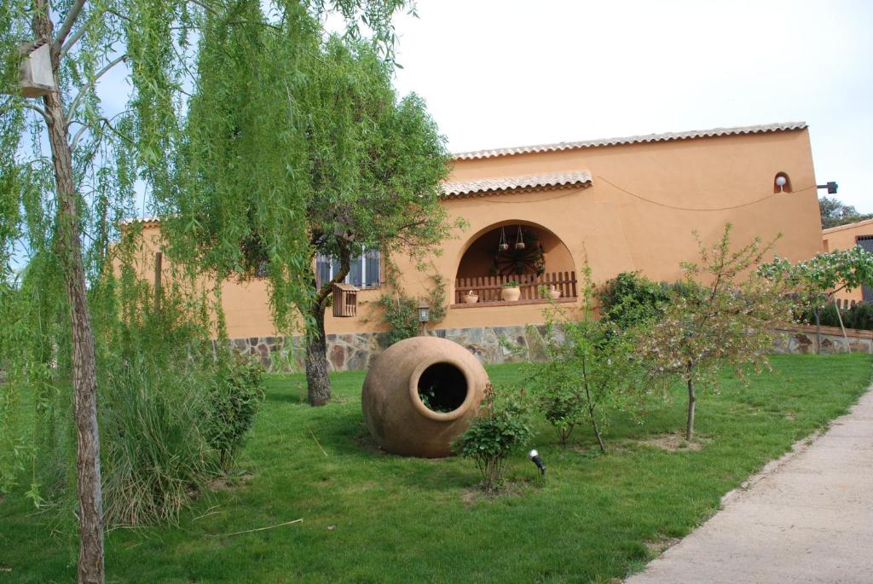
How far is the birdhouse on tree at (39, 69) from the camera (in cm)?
343.4
